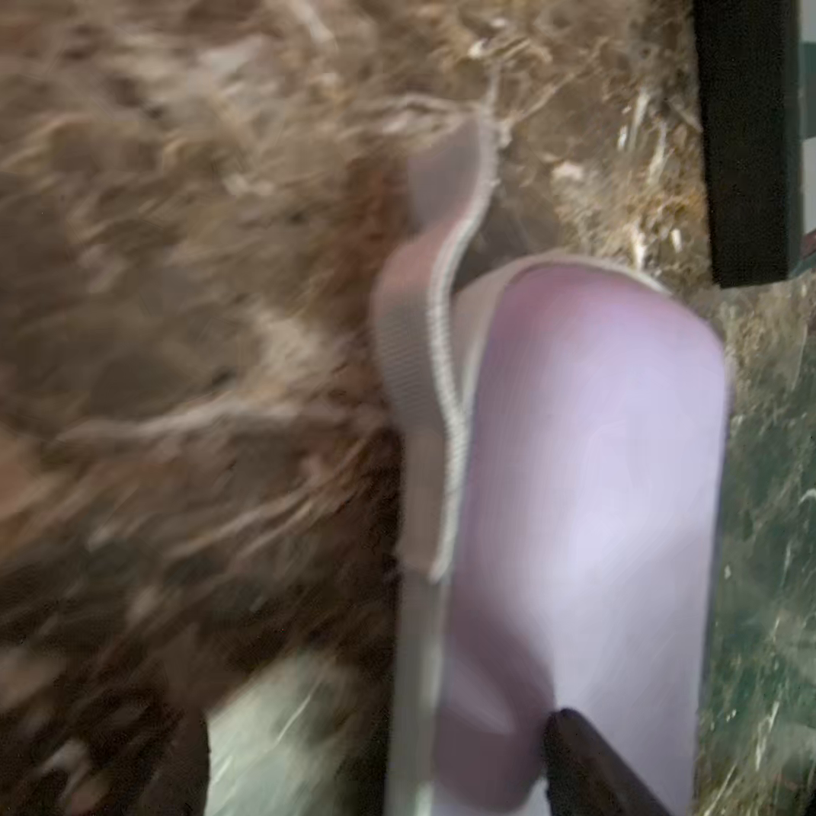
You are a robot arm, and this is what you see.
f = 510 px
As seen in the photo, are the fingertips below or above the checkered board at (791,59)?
Below.
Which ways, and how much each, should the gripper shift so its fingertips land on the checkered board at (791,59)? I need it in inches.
Right: 6.2 in / up: 4.8 in / forward: 6.6 in.
